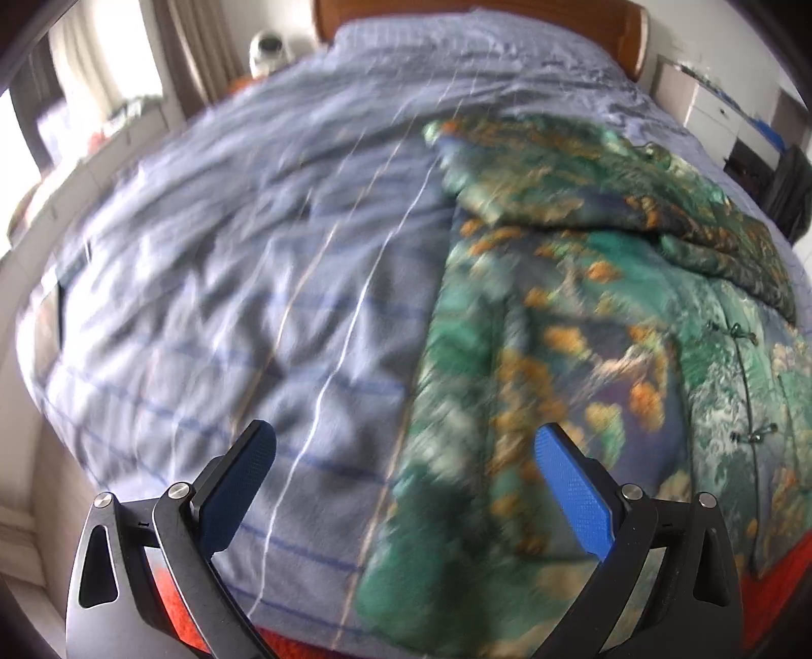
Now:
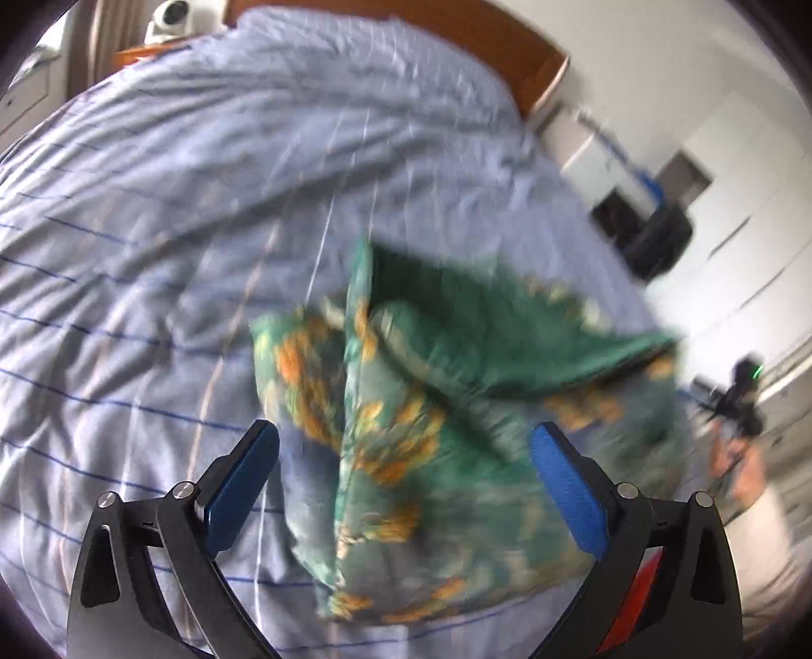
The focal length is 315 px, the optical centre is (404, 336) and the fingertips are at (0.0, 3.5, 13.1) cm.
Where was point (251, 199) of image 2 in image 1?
[376, 130]
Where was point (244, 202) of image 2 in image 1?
[370, 132]
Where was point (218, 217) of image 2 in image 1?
[349, 141]
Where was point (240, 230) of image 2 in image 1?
[368, 146]
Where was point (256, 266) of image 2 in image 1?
[383, 163]
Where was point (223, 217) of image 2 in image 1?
[354, 141]
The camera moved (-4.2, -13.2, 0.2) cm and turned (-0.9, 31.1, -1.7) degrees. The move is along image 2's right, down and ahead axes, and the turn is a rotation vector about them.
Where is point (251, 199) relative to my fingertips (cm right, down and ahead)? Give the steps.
Match in image 1: (376, 130)
Lens distortion: too large to triangulate
Depth ~ 26.0 cm
Right of the camera ~ -14.9 cm
Down from the camera ~ -13.4 cm
From the fingertips = (right, down, depth) - fingertips = (-14.9, -13.4, 26.0) - (0.0, 3.5, 13.1) = (-14.9, -16.9, 12.9) cm
Between the fingers? no
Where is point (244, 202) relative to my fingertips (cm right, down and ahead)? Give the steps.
Match in image 1: (370, 132)
Lens distortion: too large to triangulate
Depth ~ 25.4 cm
Right of the camera ~ -15.4 cm
Down from the camera ~ -12.9 cm
From the fingertips = (right, down, depth) - fingertips = (-15.4, -12.9, 25.4) - (0.0, 3.5, 13.1) = (-15.4, -16.4, 12.3) cm
Between the fingers? no
